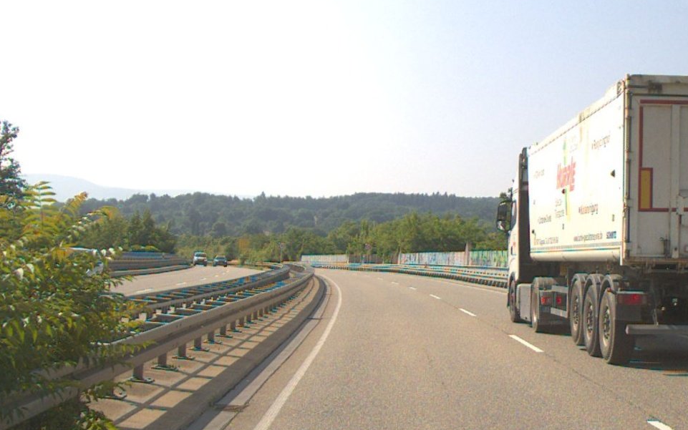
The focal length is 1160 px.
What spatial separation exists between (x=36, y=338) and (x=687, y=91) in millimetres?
10303

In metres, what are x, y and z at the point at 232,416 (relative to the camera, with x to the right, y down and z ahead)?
(-1.05, 1.81, 10.95)

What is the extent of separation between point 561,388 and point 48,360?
7.91m

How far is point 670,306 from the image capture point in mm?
14922

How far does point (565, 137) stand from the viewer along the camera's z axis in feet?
67.0

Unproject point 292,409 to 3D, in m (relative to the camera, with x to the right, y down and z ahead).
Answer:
(-0.51, 1.83, 11.46)

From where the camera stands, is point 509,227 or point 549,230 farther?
point 509,227

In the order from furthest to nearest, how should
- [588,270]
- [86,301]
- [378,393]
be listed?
[588,270], [378,393], [86,301]

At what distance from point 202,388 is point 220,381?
78 cm

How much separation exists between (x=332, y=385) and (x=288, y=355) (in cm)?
411

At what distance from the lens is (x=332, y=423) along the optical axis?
10504 millimetres

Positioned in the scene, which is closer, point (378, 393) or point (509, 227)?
point (378, 393)

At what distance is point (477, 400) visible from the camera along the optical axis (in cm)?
1221

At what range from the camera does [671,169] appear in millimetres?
14465

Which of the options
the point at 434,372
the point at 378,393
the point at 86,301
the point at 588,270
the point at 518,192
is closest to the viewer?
the point at 86,301

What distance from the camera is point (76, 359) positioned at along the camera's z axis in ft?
26.0

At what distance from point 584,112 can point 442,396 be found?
7.39 metres

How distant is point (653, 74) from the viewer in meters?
14.4

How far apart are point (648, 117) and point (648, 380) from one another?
316 cm

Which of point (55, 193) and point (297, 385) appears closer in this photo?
point (55, 193)

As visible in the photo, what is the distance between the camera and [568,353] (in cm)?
1804

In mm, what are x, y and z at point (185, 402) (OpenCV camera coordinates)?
(-1516, 1716, 11161)

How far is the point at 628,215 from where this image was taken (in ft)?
49.5
